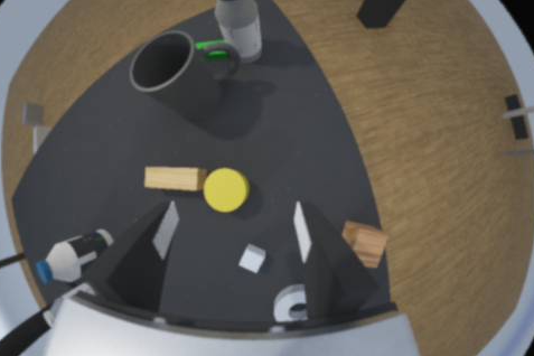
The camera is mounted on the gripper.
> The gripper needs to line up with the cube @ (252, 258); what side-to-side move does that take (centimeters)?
1.0cm to the right
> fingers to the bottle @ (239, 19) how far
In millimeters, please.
186mm
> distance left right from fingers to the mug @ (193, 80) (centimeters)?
4.6cm to the left
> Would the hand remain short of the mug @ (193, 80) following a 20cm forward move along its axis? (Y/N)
N
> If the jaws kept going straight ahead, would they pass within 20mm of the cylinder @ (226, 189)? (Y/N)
N
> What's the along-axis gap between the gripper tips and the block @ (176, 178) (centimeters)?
10.5cm
